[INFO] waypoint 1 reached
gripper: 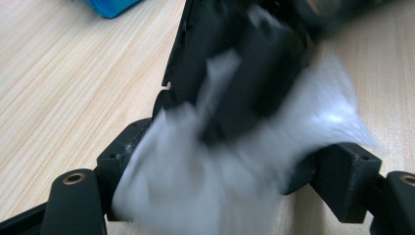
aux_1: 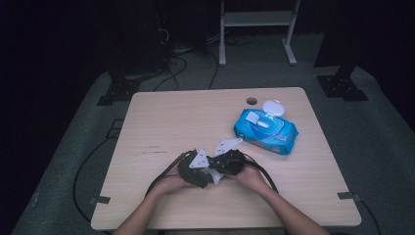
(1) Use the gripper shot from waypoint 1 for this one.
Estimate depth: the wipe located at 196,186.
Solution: 5.7 centimetres
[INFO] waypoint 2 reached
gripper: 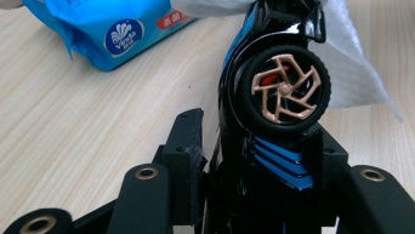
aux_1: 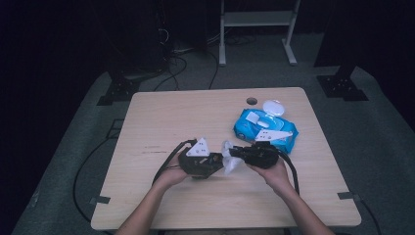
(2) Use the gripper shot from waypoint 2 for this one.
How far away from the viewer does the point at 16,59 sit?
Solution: 26.7 centimetres
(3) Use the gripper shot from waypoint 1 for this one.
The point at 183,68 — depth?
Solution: 6.2 centimetres
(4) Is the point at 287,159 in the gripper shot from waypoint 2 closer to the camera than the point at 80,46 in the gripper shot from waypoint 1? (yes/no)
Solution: yes
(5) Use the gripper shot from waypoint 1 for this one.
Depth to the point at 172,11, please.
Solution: 18.5 centimetres
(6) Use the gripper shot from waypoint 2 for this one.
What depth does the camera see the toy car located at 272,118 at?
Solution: 7.8 centimetres
